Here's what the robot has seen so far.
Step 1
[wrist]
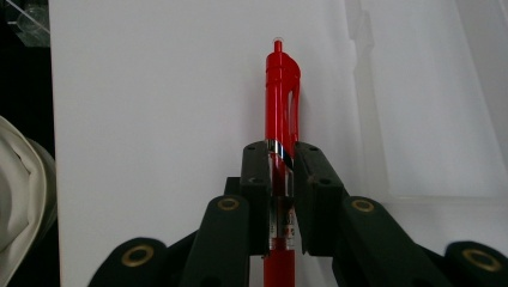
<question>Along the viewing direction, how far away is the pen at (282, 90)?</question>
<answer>around 10 cm</answer>
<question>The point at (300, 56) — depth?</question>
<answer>around 15 cm</answer>
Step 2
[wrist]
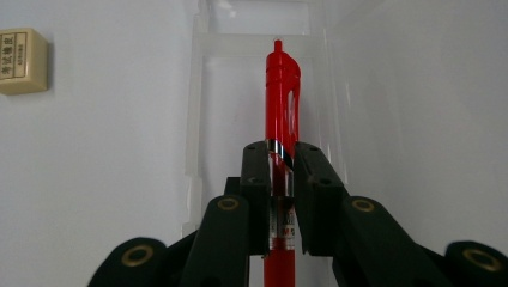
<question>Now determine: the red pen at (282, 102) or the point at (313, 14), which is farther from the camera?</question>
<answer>the point at (313, 14)</answer>
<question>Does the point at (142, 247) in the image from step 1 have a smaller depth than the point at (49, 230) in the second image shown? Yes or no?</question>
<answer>yes</answer>
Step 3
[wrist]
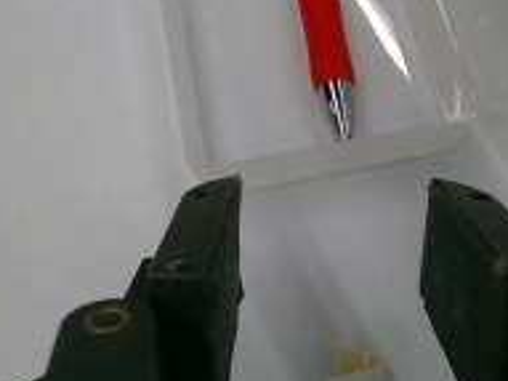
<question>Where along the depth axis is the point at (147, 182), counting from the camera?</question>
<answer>around 16 cm</answer>
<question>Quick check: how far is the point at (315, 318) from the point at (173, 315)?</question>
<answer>around 7 cm</answer>
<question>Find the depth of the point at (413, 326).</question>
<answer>around 14 cm</answer>
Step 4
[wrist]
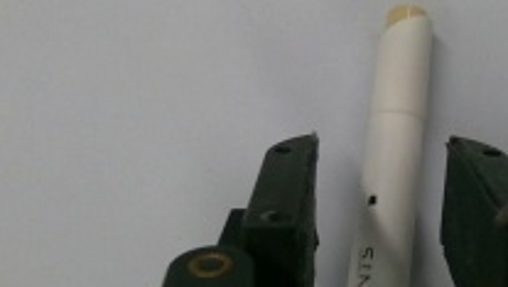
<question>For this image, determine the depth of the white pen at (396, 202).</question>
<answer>around 11 cm</answer>
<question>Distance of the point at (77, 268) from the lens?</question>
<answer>around 13 cm</answer>
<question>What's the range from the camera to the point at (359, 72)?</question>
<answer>around 13 cm</answer>
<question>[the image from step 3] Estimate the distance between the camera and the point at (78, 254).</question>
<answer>around 15 cm</answer>
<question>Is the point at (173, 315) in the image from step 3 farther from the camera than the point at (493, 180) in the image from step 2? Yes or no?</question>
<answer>no</answer>
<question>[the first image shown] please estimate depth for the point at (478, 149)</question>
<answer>around 13 cm</answer>
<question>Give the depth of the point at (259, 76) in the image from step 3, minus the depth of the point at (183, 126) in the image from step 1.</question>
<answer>3 cm</answer>
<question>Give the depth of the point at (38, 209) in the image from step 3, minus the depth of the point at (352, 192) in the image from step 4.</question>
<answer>3 cm</answer>
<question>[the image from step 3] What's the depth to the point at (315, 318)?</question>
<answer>around 14 cm</answer>
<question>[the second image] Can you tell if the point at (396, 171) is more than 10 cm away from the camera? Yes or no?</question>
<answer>yes</answer>
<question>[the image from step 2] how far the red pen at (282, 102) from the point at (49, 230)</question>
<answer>around 13 cm</answer>
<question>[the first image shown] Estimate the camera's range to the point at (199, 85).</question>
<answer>around 14 cm</answer>
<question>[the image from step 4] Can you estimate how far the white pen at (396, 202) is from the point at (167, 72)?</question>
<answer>around 7 cm</answer>
